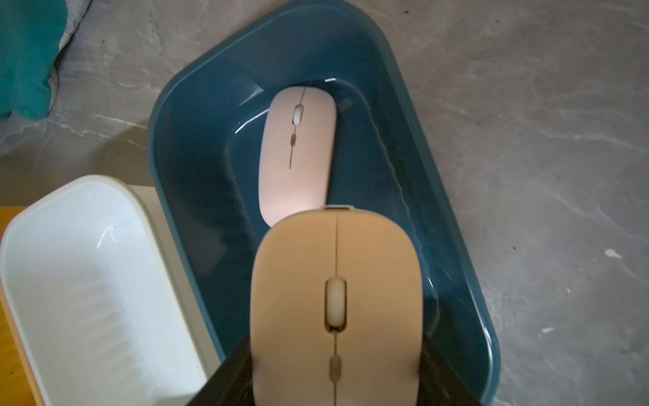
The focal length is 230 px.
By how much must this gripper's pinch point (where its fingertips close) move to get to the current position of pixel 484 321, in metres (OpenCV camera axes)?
(0.079, 0.006, 0.022)

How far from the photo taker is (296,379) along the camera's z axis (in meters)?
0.07

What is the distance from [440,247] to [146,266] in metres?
0.28

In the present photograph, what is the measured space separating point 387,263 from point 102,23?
34.5cm

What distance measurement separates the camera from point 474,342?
133mm

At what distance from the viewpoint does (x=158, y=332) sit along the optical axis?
0.790 feet

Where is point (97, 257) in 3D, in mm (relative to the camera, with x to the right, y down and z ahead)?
(-244, 52, 239)

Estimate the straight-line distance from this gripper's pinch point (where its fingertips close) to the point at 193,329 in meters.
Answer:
0.12

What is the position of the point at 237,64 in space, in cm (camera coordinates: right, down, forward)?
(-6.0, -8.4, 14.8)

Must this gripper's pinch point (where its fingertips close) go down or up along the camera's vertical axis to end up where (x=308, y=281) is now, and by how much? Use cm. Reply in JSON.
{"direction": "up", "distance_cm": 2.9}

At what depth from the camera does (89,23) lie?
0.23m

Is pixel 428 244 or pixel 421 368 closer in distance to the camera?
pixel 421 368

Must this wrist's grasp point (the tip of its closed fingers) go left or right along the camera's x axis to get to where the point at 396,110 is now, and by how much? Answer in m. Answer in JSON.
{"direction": "right", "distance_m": 0.038}

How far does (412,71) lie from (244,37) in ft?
0.40

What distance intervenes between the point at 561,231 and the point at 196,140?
0.921 feet

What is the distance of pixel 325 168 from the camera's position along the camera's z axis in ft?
0.57

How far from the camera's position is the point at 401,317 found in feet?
0.23

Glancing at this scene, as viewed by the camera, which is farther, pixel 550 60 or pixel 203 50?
pixel 203 50

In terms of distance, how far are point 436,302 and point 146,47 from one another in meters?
0.34

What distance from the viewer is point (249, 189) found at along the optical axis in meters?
0.20

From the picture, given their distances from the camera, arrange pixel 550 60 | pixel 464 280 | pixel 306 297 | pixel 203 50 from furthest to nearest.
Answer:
pixel 203 50 > pixel 550 60 > pixel 464 280 > pixel 306 297

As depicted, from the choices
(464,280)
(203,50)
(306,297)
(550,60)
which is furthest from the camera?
(203,50)

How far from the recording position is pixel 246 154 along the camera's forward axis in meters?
0.20

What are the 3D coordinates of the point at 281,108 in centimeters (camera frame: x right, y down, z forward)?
(-3.7, -6.8, 17.5)

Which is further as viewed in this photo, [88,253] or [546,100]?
[88,253]

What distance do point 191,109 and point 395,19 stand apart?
0.17 meters

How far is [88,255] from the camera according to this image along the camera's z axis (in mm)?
233
